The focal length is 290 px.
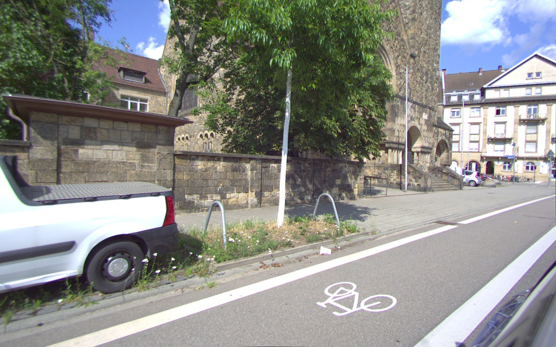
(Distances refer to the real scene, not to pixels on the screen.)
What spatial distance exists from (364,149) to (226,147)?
276 inches

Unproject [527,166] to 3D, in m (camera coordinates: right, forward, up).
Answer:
(49.48, 56.08, 0.63)

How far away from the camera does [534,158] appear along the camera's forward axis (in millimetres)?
55720

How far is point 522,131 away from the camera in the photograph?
185 ft

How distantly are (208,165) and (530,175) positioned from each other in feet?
230

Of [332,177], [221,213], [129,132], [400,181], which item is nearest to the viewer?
[129,132]

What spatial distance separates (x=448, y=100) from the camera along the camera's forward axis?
6216 centimetres

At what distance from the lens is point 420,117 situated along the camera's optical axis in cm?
2393

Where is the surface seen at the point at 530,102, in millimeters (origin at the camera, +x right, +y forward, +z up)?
(49830, 55913, 12642)

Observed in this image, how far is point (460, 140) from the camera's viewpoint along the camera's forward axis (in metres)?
61.0

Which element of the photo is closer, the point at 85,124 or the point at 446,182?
the point at 85,124

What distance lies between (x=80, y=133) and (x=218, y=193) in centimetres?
381

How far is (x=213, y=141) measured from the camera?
80.0ft

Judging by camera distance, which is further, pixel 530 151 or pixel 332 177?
pixel 530 151

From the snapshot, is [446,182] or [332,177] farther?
[446,182]

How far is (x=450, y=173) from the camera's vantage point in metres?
24.1

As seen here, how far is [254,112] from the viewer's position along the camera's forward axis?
49.5 ft

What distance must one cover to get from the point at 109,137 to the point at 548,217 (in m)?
13.6

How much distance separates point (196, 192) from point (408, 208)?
7.76 m

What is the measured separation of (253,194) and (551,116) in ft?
231

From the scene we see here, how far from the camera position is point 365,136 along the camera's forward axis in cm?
1293

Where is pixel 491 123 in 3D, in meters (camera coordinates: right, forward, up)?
(44.32, 58.67, 9.22)

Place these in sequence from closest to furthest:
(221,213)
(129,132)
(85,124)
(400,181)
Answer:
(85,124) < (129,132) < (221,213) < (400,181)
